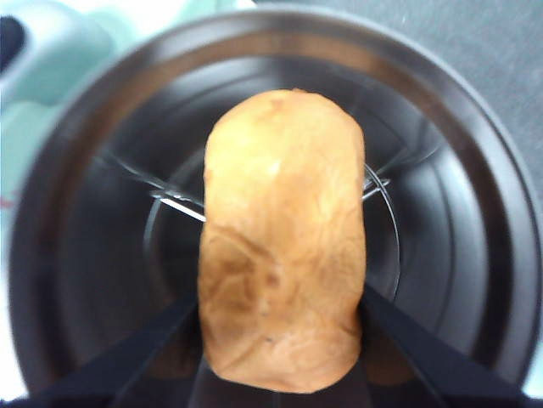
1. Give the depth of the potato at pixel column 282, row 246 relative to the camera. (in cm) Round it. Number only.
9
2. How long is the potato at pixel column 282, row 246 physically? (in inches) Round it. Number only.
3
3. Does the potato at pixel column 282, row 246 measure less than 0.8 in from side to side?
no
